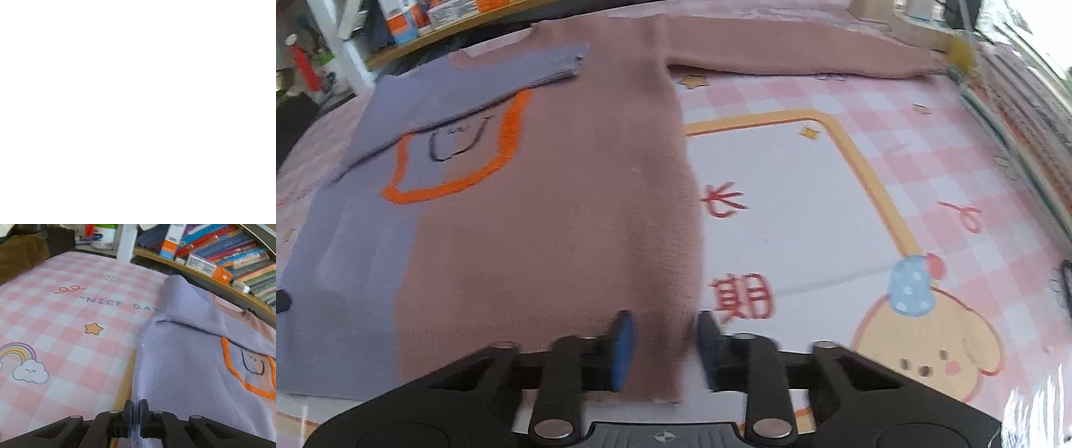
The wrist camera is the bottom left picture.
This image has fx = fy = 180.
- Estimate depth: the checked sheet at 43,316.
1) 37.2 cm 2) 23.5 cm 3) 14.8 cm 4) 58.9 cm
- 2
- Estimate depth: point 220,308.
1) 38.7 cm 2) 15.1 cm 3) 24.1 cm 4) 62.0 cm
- 1
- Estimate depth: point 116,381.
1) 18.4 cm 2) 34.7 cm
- 1
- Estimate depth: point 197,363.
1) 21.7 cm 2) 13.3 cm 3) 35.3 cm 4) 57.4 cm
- 1
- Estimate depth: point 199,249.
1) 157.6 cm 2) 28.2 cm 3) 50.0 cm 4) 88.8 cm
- 3
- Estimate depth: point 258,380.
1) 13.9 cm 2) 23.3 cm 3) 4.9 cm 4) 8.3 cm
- 2
